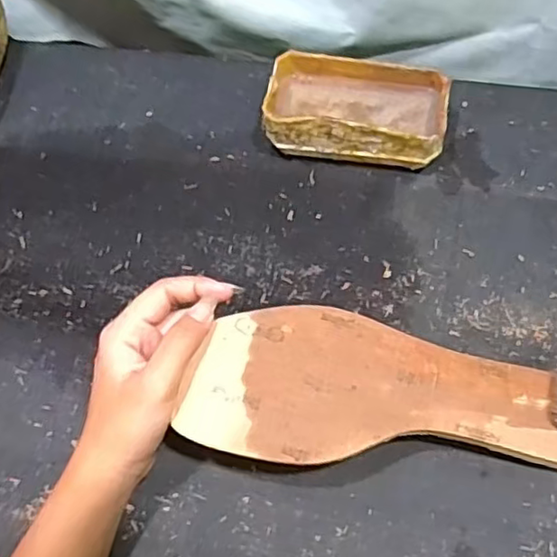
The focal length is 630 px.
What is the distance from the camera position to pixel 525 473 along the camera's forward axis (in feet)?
1.17

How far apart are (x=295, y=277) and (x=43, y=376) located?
18.0 centimetres

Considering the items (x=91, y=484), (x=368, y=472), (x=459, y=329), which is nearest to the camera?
(x=91, y=484)

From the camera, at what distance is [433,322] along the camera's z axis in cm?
42.9

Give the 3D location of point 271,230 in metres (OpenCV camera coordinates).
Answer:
(-0.005, -0.036, 0.471)

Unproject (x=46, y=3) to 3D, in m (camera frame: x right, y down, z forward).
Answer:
(-0.289, -0.345, 0.811)

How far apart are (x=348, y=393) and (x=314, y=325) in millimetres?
43

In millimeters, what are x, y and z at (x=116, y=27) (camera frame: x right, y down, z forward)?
(-211, -329, 840)

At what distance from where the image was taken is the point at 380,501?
0.36 meters

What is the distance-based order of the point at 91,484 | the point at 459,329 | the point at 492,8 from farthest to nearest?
the point at 492,8, the point at 459,329, the point at 91,484

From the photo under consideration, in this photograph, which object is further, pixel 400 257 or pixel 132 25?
pixel 132 25

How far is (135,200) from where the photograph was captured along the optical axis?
19.20 inches

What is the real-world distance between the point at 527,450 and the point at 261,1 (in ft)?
1.74

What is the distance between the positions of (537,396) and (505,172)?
0.559 feet

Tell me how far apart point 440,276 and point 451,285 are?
10 millimetres

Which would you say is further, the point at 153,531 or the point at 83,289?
the point at 83,289

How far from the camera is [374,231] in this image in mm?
455

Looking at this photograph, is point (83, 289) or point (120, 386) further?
point (83, 289)

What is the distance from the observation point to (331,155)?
1.475 feet

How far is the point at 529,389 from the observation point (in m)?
0.36

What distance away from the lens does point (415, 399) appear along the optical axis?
34.5cm

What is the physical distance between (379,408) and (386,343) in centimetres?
3.8

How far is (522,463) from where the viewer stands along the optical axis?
34.8cm
